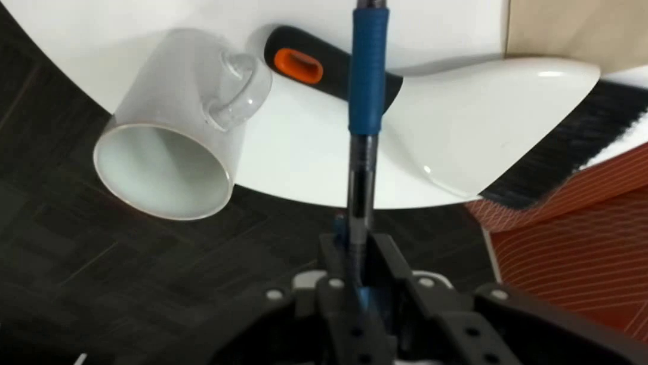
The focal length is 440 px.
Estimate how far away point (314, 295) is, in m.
0.127
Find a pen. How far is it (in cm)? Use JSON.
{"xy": [366, 78], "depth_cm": 13.8}
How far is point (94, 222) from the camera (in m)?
1.855
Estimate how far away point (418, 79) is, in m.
0.331
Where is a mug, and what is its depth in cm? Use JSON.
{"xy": [181, 84], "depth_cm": 28.0}
